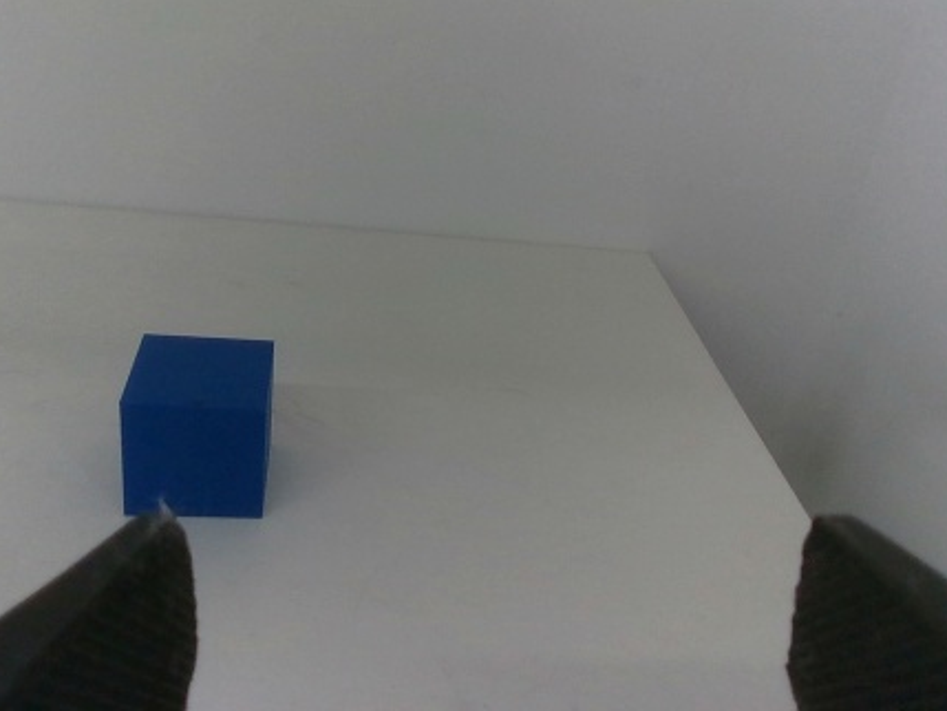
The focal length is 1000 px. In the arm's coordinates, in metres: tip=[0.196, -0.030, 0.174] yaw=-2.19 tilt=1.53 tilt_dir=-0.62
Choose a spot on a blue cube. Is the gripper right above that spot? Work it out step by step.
Blue cube: pixel (195, 402)
Going straight down, the gripper lands: below the image
Gap right in the image ≈ -0.088 m
Gap up in the image ≈ 0.223 m
Image right, in the arm's axes = (cos(yaw), sin(yaw)) = (cos(-2.19), sin(-2.19)) = (-0.580, -0.814)
Image up, in the arm's axes = (-sin(yaw), cos(yaw)) = (0.814, -0.580)
Move = gap right × image right + gap up × image up = -0.088 × (-0.580, -0.814) + 0.223 × (0.814, -0.580) = (0.233, -0.058) m
New position = tip + move = (0.196, -0.030) + (0.233, -0.058) = (0.429, -0.088) m
Length of the move = √(0.233² + (-0.058)²) = 0.240 m
Lined up (within 0.02 m)? 0.240 ≥ 0.02, so no
